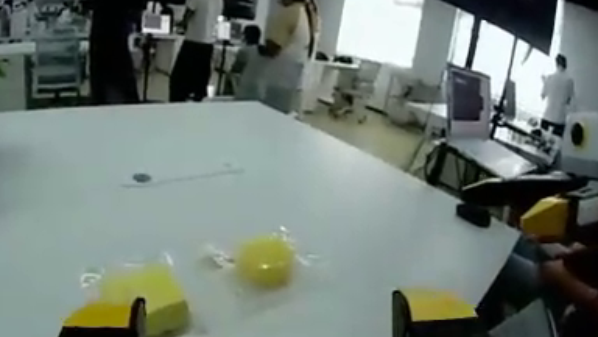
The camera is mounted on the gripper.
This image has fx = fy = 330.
(1) Depth to the yellow silicone block at (153,284), please. Answer in inches.
Solution: 13.6
(2) Would you mind estimating how wide the round yellow block at (267,258) is (inches)?
Solution: 3.1
(3) Estimate the camera's range to the round yellow block at (267,258). Answer in inches.
Solution: 17.2
